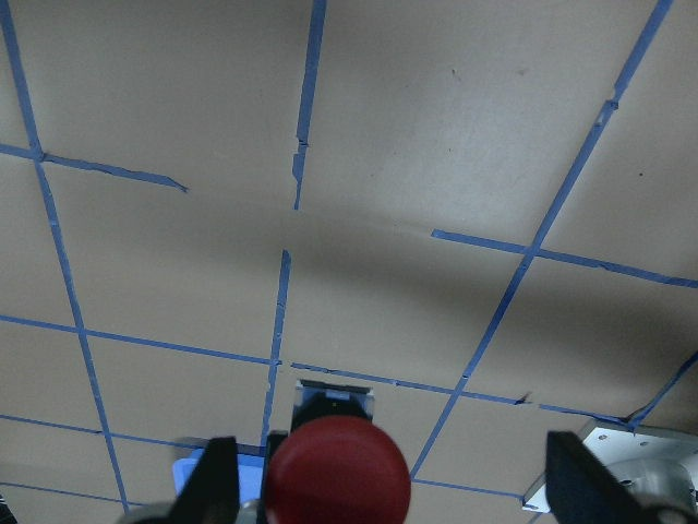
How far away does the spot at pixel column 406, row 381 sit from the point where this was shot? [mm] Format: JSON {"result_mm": 649}
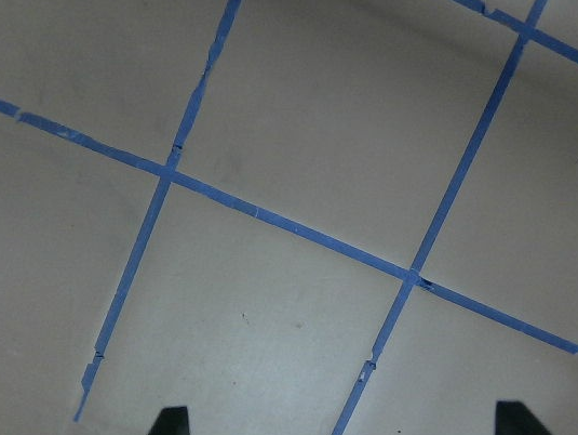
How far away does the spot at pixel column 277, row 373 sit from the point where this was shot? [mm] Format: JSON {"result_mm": 473}
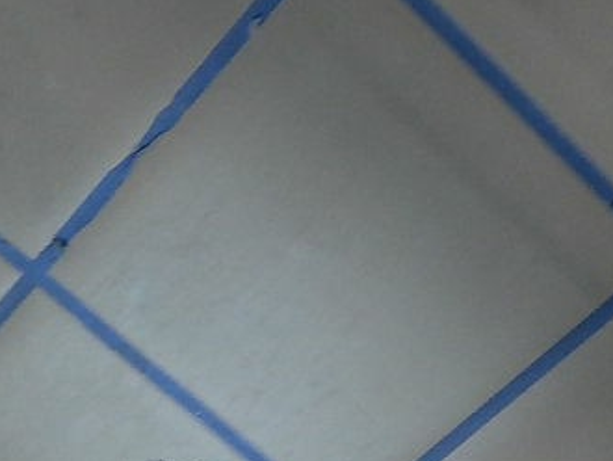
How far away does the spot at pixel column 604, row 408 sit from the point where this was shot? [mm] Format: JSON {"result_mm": 490}
